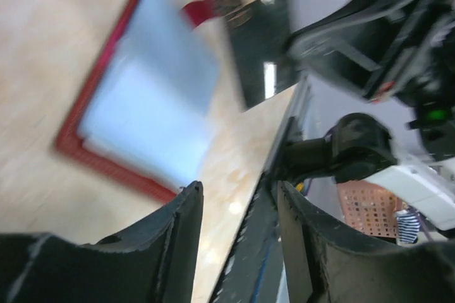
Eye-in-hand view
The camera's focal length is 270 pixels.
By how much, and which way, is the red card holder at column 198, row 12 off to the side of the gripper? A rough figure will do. Best guess: 4 cm to the left.
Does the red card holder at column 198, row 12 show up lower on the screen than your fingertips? No.
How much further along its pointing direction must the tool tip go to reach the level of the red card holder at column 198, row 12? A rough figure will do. 17 cm forward.
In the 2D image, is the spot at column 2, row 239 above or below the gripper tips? The spot at column 2, row 239 appears below the gripper tips in the 2D image.
